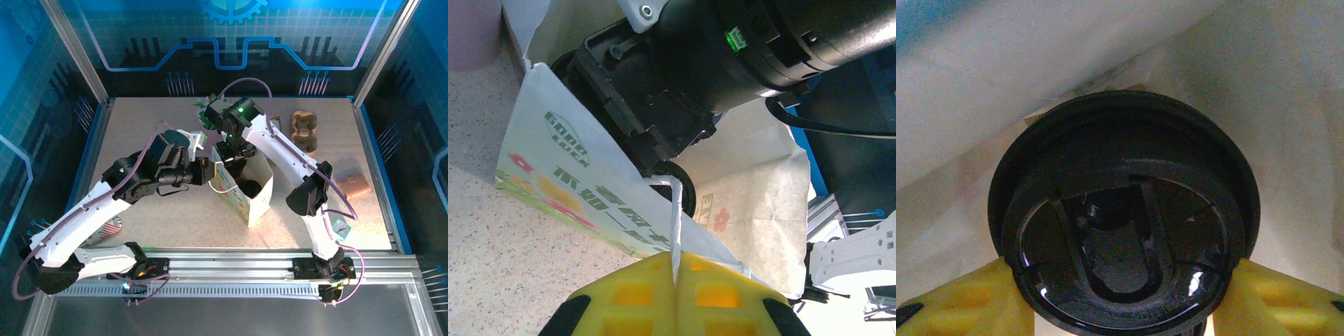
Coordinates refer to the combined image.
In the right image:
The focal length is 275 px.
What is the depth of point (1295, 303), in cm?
6.8
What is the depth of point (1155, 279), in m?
0.080
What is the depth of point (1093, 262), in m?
0.077
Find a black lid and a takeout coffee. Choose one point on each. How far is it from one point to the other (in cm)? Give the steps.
Black lid: at (1123, 231), depth ≈ 7.3 cm
Takeout coffee: at (1127, 161), depth ≈ 6.2 cm
Offset in the image plane ≈ 1.8 cm
Depth offset = 7.3 - 6.2 = 1.1 cm
Total distance = sqrt(offset in the image plane^2 + depth offset^2) = sqrt(1.8^2 + 1.1^2) = 2.1 cm
